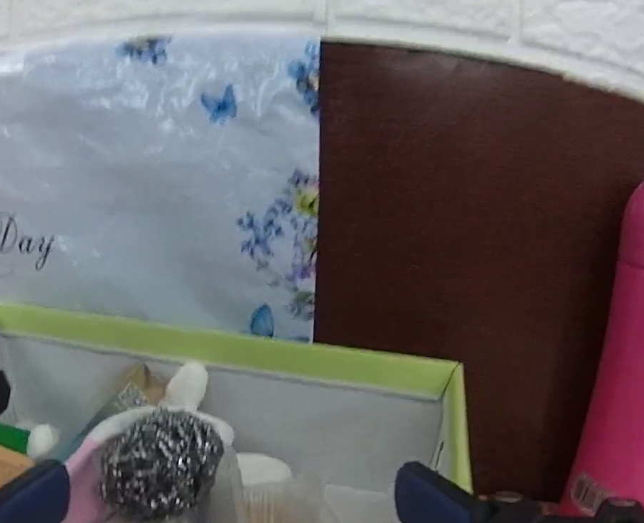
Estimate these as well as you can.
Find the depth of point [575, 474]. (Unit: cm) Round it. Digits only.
25

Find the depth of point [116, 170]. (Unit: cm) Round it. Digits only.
28

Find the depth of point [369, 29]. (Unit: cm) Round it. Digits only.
27

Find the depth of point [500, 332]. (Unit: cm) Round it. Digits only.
28

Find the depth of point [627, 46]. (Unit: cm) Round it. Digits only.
25

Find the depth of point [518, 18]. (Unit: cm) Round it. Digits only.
26

